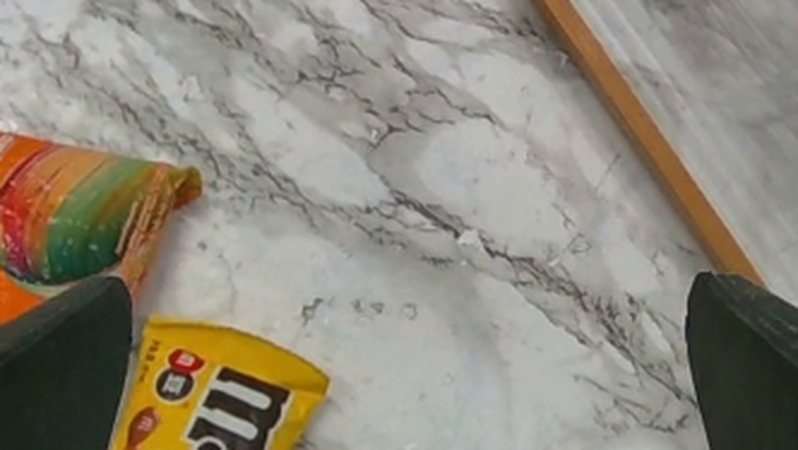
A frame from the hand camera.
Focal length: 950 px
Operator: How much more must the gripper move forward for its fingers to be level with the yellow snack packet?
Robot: About 5.8 cm.
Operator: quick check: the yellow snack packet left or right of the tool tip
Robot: Left, that's it.
